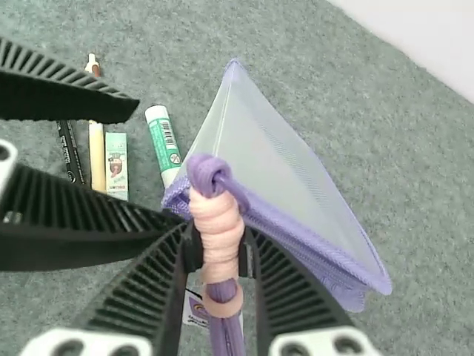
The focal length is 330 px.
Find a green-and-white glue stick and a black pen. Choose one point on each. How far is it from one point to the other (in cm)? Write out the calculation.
Green-and-white glue stick: at (164, 141), depth ≈ 28.7 cm
Black pen: at (70, 153), depth ≈ 26.8 cm
Offset in the image plane ≈ 7.0 cm
Depth offset = 28.7 - 26.8 = 1.9 cm
Distance = √(offset in the image plane² + depth offset²) = √(7.0² + 1.9²) = 7.3 cm
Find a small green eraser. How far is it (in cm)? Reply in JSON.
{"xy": [116, 165], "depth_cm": 27.2}
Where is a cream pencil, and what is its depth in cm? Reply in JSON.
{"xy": [95, 156], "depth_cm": 27.4}
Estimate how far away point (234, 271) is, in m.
0.11
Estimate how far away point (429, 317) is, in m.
0.33
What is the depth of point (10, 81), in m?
0.12
